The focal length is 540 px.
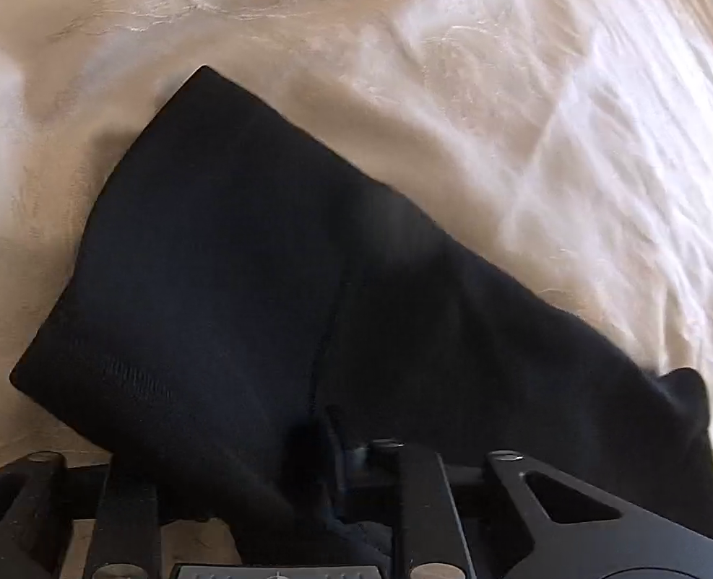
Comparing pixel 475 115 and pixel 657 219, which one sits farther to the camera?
pixel 657 219

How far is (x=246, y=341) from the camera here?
0.14 m

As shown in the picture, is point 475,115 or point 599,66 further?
point 599,66

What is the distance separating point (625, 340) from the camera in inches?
10.75

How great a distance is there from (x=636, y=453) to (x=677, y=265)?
0.18 m

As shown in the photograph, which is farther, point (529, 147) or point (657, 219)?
point (657, 219)

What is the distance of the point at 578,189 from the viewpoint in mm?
281

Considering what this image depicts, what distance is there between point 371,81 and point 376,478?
169 millimetres

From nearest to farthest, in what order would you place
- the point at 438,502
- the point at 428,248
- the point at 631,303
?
the point at 438,502, the point at 428,248, the point at 631,303

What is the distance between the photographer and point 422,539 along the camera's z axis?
7.0cm

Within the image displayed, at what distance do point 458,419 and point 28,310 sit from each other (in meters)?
0.13

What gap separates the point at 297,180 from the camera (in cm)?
16.4

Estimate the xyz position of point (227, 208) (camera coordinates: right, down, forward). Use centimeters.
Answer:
(-3.6, -2.3, 14.9)

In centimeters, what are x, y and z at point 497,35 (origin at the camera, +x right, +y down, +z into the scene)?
(8.6, -14.6, 28.1)

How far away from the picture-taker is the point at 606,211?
294 mm

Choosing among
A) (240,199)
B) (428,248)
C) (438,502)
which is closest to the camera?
(438,502)

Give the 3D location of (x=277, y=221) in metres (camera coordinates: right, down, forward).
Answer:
(-0.023, -0.020, 0.156)

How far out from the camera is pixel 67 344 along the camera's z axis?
0.10 meters

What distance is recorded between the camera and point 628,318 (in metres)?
0.28

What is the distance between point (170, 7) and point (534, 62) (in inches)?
8.63

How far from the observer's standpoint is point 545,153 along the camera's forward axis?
0.27 metres

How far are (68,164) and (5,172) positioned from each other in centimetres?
2.0

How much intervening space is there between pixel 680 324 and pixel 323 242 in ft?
0.96
